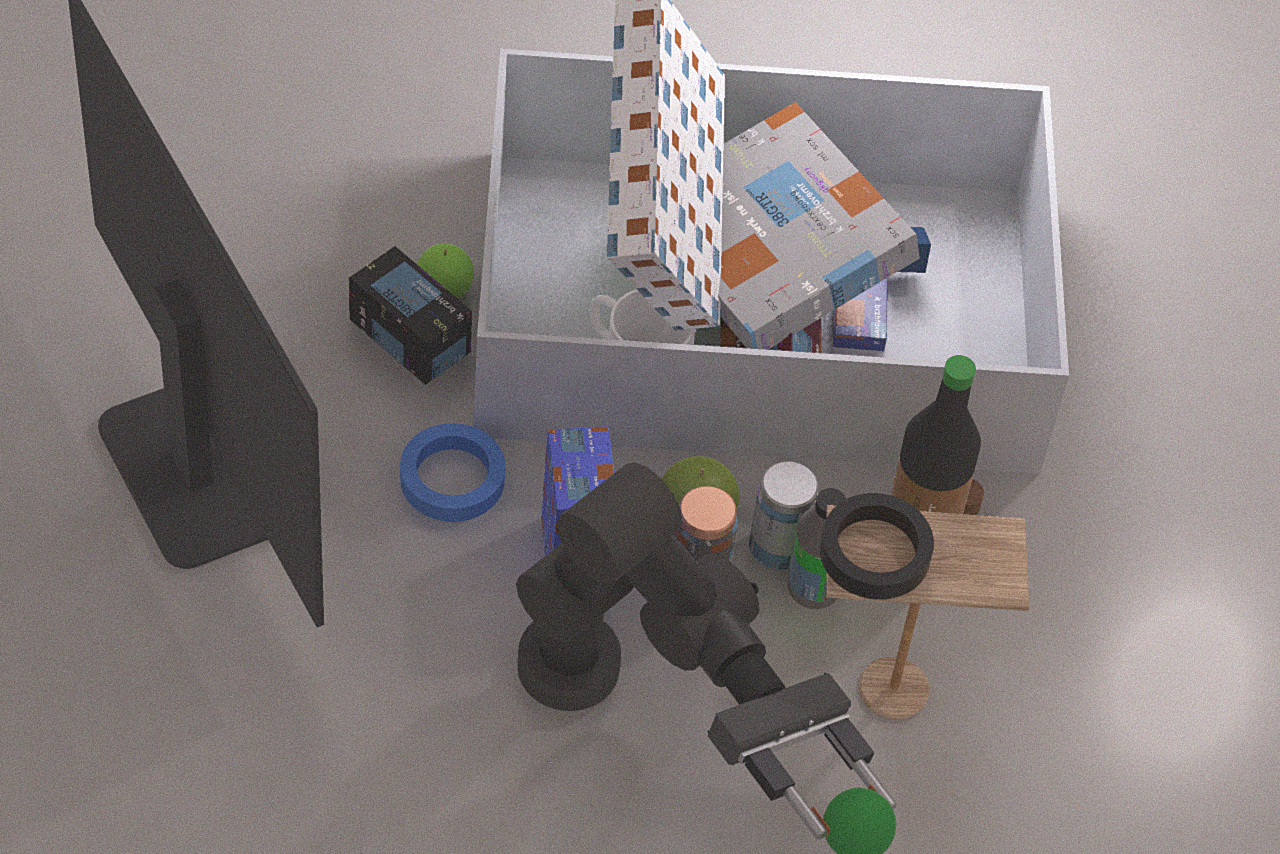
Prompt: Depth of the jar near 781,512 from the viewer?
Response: 3.03 meters, roughly.

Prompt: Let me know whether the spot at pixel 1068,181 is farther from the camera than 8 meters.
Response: No.

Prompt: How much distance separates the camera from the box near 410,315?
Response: 3.19 meters or so.

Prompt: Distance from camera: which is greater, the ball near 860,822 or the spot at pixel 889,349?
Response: The spot at pixel 889,349 sits farther back.

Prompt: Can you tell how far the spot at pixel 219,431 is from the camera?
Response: Approximately 3.01 meters.

